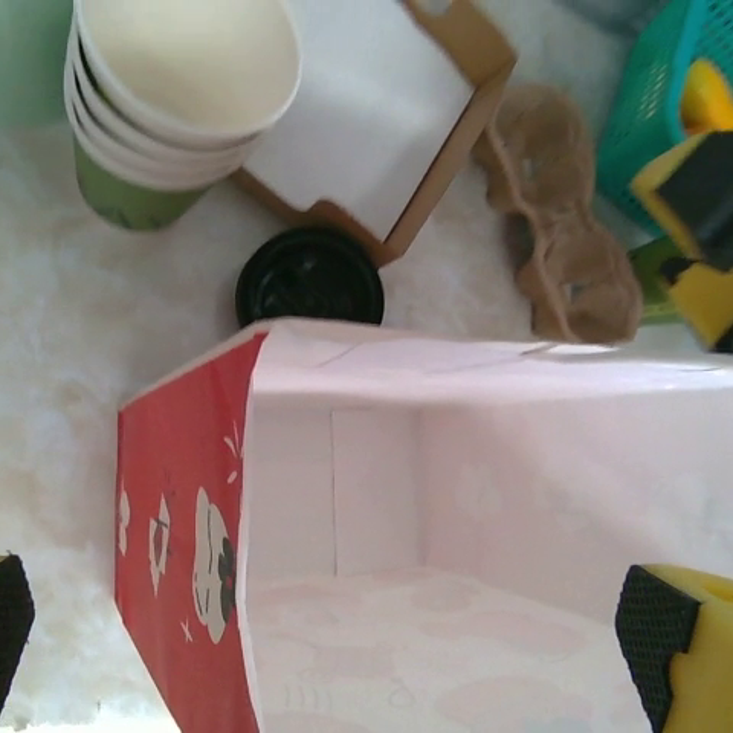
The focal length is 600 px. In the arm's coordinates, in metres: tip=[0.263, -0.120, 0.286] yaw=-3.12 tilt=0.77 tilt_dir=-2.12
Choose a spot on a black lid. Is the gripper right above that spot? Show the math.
Black lid: at (309, 278)
Going straight down, the gripper lands at: (95, 507)
Offset right in the image ≈ 0.115 m
Offset up in the image ≈ 0.143 m
Image right, in the arm's axes = (cos(yaw), sin(yaw)) = (cos(-3.12), sin(-3.12)) = (-1.000, -0.022)
Image up, in the arm's axes = (-sin(yaw), cos(yaw)) = (0.022, -1.000)
Move = offset right · image right + offset up · image up = 0.115 · (-1.000, -0.022) + 0.143 · (0.022, -1.000) = (-0.112, -0.146) m
Target = tip + move = (0.263, -0.120) + (-0.112, -0.146) = (0.151, -0.266) m
Distance to move = √((-0.112)² + (-0.146)²) = 0.184 m
Lined up (within 0.02 m)? 0.184 ≥ 0.02, so no
